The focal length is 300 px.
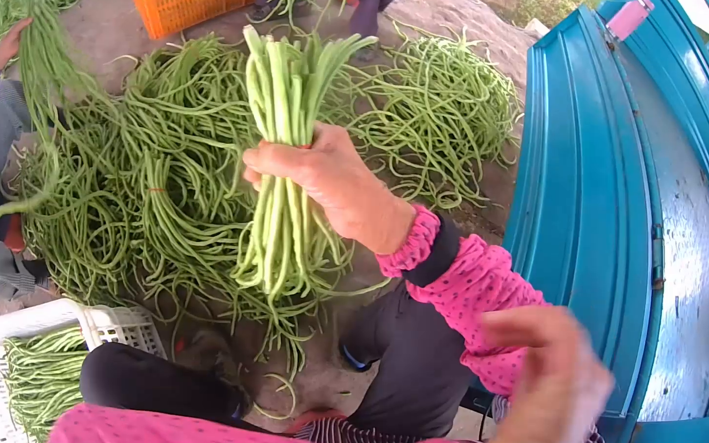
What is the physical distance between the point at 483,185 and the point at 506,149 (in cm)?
19.1

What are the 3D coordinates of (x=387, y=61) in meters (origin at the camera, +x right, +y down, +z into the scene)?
(0.124, -0.562, 0.952)

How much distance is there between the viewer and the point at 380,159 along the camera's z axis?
0.877 meters

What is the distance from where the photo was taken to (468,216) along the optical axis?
2.903 ft

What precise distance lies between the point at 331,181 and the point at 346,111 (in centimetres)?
72.3

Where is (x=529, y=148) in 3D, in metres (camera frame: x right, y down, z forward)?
(0.399, -0.155, 0.583)

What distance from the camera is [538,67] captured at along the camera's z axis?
2.267ft

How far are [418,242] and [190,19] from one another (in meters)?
1.088

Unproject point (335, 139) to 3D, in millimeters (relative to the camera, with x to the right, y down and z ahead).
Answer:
(-15, -65, 235)

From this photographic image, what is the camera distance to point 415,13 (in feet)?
3.593

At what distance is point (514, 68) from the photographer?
1170mm

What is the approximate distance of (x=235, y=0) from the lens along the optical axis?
0.807 meters

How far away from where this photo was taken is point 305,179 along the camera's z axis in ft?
0.692

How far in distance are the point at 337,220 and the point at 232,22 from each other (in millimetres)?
1016

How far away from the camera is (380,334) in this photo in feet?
1.461

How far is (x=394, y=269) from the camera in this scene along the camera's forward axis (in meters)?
0.240

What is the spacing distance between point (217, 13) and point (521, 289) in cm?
118.2
